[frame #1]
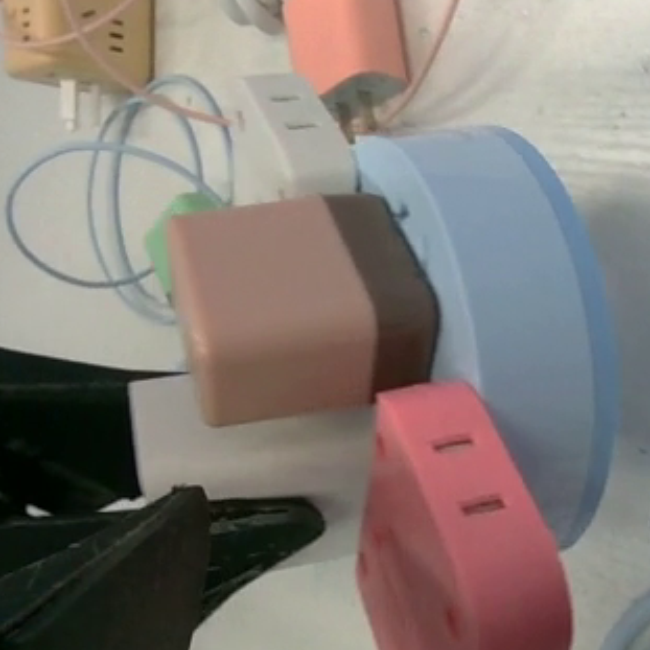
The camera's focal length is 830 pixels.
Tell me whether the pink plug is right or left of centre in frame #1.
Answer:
right
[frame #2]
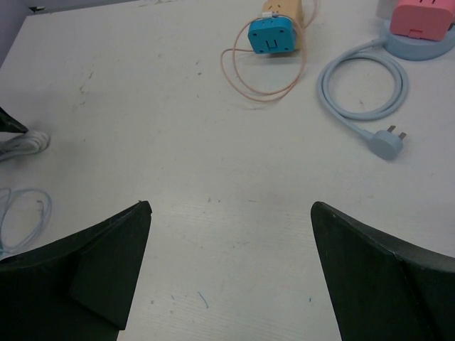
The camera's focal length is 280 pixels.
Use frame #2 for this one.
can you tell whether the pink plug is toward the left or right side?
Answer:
right
